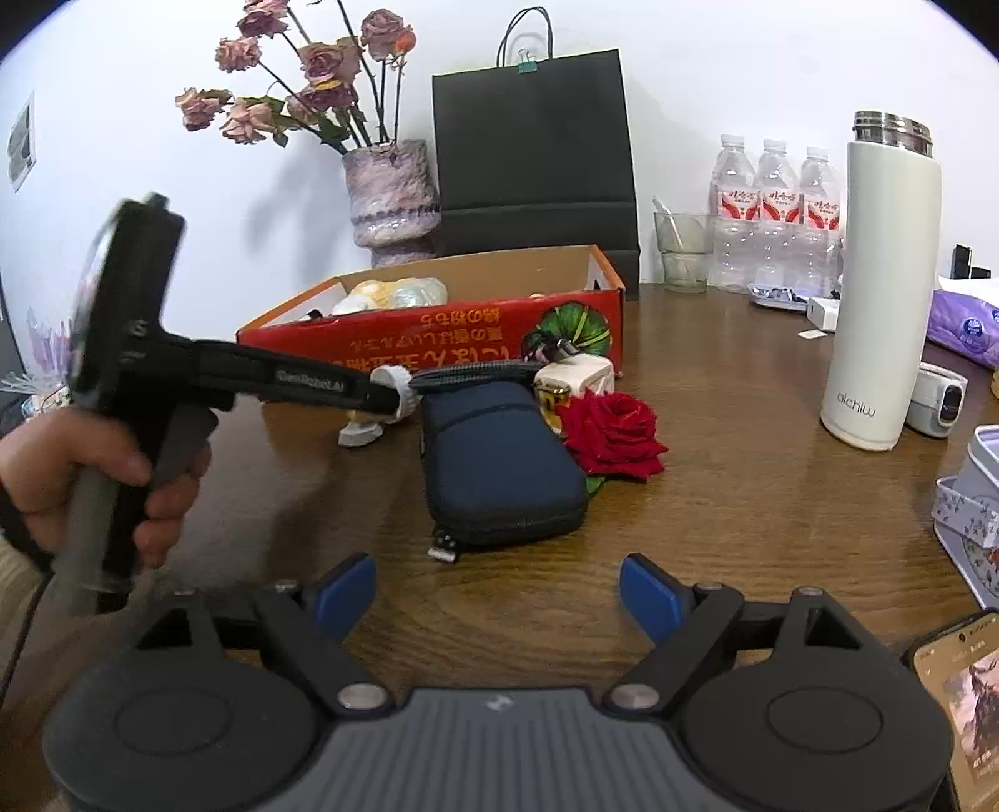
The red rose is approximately 5.1 centimeters in width.
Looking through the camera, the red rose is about 22.6 centimeters away.
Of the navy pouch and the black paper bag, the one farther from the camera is the black paper bag.
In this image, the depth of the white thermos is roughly 17.9 centimeters.
